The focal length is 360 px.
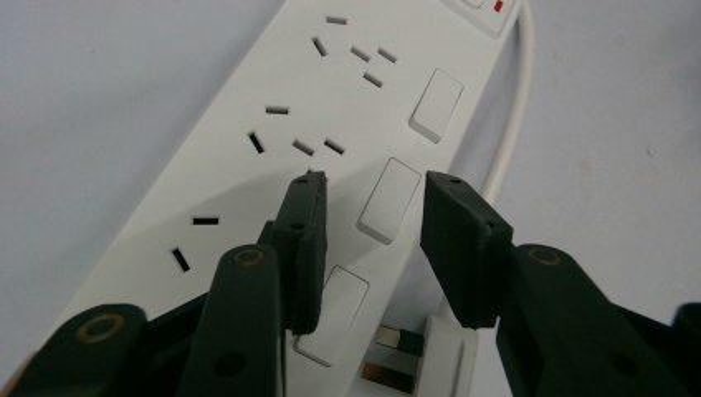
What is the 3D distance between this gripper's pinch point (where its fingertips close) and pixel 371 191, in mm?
17

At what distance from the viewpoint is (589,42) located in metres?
0.20

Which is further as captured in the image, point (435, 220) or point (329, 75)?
point (329, 75)

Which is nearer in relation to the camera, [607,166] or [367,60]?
[367,60]

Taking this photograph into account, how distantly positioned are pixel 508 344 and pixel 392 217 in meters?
0.06

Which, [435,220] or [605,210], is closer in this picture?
[435,220]

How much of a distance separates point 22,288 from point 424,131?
147 millimetres

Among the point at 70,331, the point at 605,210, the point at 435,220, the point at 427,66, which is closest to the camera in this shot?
the point at 70,331

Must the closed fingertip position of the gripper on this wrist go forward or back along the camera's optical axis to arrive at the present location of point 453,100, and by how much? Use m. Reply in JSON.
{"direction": "forward", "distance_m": 0.027}

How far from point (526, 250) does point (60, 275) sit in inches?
5.63

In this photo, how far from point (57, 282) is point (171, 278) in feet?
0.15

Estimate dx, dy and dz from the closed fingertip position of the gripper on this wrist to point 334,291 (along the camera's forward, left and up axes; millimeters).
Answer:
(4, 15, -23)

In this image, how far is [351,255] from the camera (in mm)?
121

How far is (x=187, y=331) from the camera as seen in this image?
0.07 m

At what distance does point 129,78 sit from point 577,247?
0.21m

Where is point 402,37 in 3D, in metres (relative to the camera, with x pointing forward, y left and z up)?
(0.140, -0.020, 0.063)

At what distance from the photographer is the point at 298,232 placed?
74 millimetres

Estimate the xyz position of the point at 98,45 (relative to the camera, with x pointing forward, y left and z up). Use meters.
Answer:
(0.135, 0.096, 0.058)

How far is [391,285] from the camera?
0.12 metres

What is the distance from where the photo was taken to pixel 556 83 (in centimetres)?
18.9

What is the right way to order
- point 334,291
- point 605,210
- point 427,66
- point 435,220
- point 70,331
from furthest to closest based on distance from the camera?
point 605,210 > point 427,66 > point 334,291 > point 435,220 > point 70,331

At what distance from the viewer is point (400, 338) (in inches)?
5.11

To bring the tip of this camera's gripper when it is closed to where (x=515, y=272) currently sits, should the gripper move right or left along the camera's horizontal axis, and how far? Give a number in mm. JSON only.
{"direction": "right", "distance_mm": 23}

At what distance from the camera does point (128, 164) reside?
13.1 cm

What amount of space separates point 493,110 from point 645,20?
137 millimetres

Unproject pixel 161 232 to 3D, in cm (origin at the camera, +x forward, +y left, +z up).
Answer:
(10.8, 5.7, -1.0)

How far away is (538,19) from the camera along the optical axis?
194 mm
